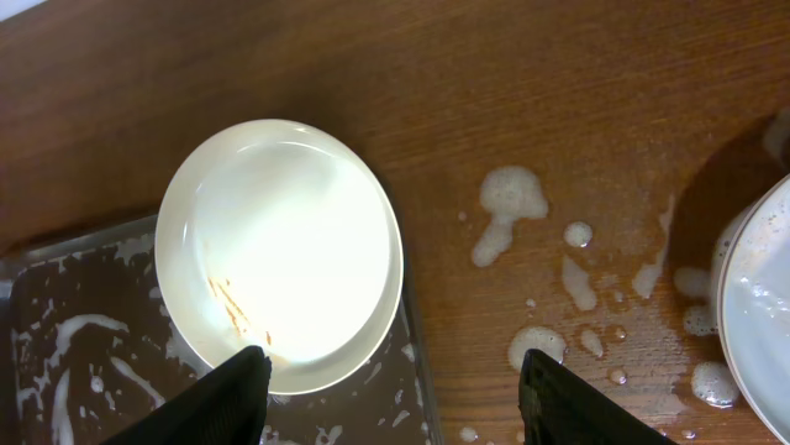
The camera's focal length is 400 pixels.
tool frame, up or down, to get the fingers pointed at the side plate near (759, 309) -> down
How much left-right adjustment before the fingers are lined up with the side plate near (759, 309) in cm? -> right: 19.7 centimetres
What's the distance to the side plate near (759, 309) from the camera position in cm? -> 21.3 centimetres
